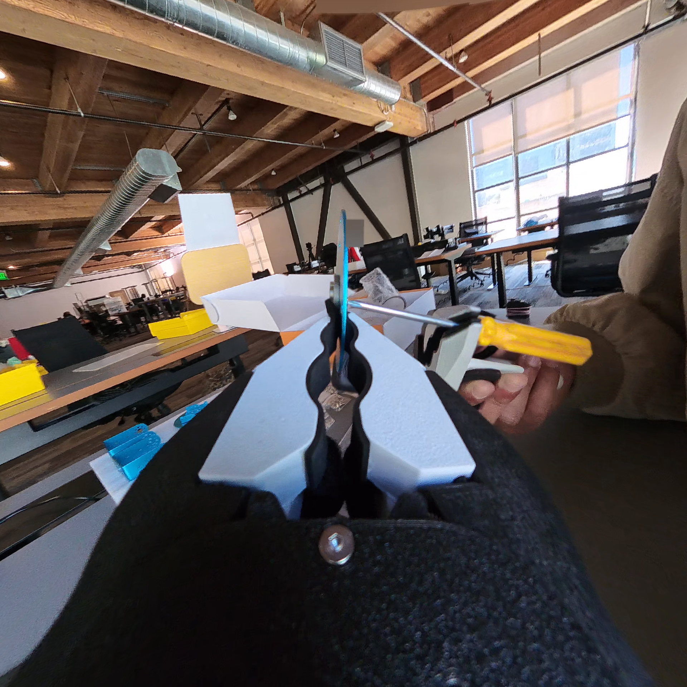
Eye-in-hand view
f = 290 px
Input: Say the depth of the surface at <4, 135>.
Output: 3847 mm.
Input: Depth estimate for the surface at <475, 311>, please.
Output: 154 mm.
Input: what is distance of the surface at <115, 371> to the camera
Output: 1107 mm.
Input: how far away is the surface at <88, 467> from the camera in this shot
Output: 479 mm.
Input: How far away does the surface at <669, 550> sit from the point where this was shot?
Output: 195 mm.
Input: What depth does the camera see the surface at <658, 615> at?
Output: 168 mm.
